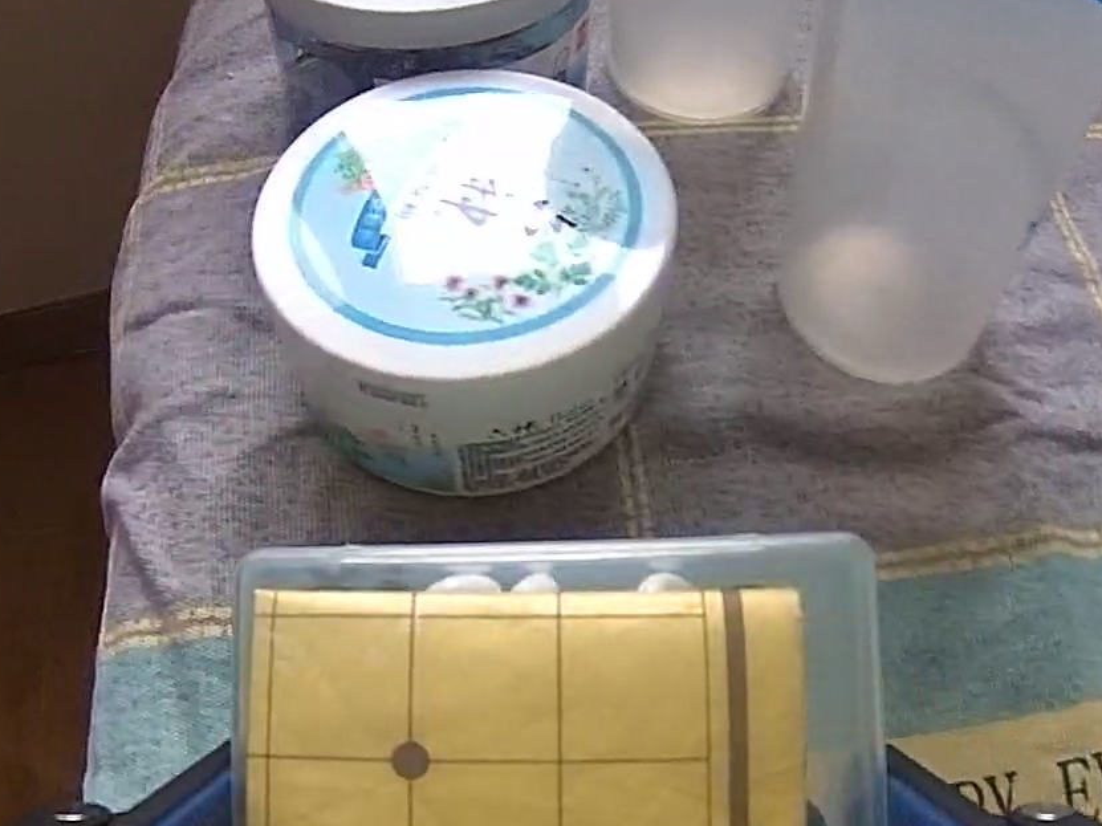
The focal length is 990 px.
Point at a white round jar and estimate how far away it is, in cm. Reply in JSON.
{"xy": [459, 247], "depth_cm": 21.7}
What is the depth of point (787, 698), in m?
0.122
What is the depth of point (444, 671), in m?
0.123
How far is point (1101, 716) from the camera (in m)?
0.224
